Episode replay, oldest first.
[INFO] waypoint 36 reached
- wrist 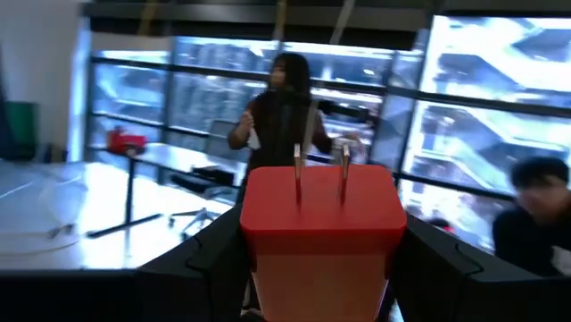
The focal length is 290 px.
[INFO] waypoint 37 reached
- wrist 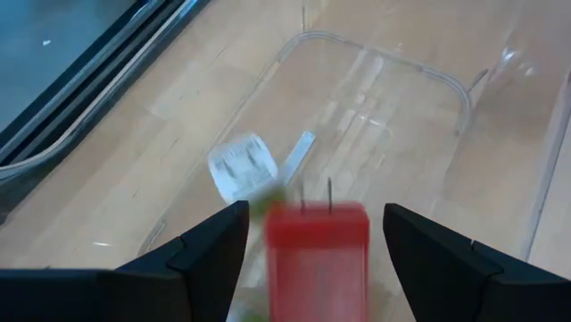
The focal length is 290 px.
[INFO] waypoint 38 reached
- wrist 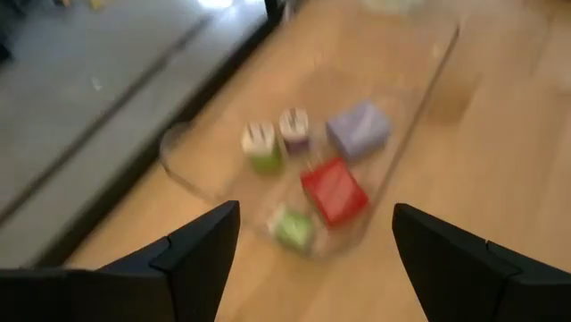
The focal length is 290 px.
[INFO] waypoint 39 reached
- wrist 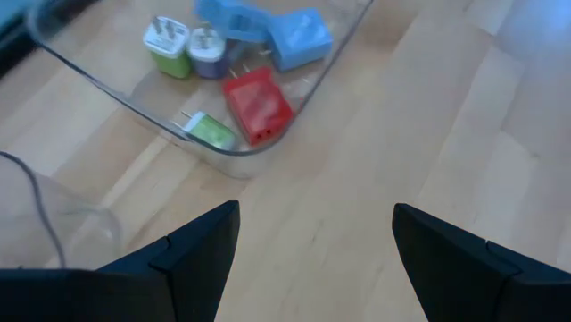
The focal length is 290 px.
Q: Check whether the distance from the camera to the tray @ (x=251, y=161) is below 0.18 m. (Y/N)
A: N
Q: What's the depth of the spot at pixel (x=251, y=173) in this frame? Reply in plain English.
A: It's 0.27 m away.
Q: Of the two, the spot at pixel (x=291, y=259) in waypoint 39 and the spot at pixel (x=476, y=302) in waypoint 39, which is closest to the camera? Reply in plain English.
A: It's the spot at pixel (x=476, y=302) in waypoint 39.
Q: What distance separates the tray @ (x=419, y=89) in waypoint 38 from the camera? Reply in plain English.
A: Close to 0.36 m.
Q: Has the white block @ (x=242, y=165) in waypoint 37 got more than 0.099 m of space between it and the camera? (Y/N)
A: Y
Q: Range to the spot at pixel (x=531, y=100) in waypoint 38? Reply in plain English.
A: I'd say 0.33 m.
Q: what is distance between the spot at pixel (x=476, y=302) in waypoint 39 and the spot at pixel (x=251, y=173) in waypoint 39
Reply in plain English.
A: Looks like 0.22 m.
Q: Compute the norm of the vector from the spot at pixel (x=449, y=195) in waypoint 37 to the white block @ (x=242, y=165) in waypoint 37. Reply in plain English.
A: About 0.13 m.
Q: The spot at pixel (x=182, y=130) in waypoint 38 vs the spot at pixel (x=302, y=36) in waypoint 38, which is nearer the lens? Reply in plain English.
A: The spot at pixel (x=182, y=130) in waypoint 38 is nearer the lens.
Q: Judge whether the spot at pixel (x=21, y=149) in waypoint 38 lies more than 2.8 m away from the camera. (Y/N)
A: N
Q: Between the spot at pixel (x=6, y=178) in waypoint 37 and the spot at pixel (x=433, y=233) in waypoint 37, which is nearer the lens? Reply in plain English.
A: The spot at pixel (x=433, y=233) in waypoint 37, I think.
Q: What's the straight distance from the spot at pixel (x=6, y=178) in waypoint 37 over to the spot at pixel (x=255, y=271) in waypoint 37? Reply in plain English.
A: I'd say 0.19 m.
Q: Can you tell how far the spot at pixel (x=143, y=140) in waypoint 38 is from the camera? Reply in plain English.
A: 1.50 m, roughly.
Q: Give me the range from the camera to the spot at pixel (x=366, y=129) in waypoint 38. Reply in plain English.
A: About 0.31 m.
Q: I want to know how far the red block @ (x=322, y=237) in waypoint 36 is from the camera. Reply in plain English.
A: That's 0.08 m.
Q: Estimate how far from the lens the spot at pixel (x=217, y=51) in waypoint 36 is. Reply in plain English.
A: The depth is 3.57 m.
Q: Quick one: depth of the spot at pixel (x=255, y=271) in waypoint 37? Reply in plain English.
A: 0.17 m.
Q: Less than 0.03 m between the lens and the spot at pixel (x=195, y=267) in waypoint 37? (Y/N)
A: N
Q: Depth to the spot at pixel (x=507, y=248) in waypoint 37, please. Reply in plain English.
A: Looks like 0.17 m.
